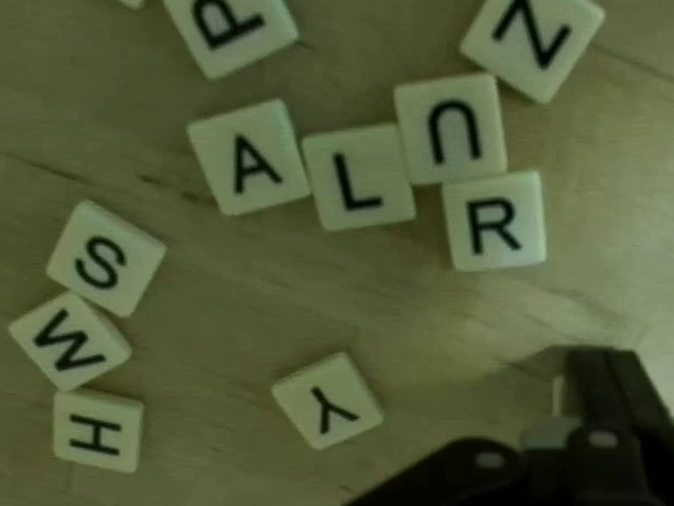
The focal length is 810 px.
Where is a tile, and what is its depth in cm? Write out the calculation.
Position in the image: (536, 24)
Edge pixels: (485, 0), (577, 60)
Span in pixels = sqrt((577 - 485)**2 + (60 - 0)**2) = 110 px
Physical span ~ 1.9 cm
Distance from the camera = focal length * physical span / span in pixels = 810 * 1.9 / 110 = 14.0 cm
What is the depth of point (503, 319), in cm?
17.0
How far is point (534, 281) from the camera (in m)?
0.166
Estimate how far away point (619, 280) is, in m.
0.165
